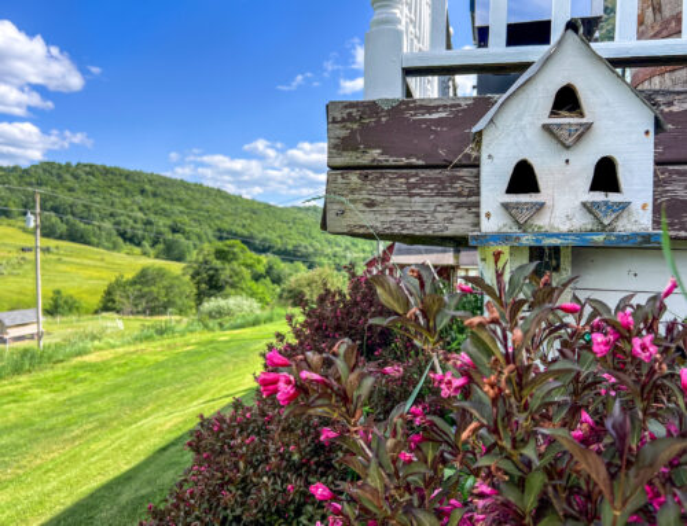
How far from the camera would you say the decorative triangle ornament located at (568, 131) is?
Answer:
95.6 cm.
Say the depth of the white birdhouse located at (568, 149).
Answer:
96.6 cm.
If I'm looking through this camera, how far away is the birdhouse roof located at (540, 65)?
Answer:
95.0 cm.
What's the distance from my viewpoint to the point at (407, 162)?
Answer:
105.4 cm.
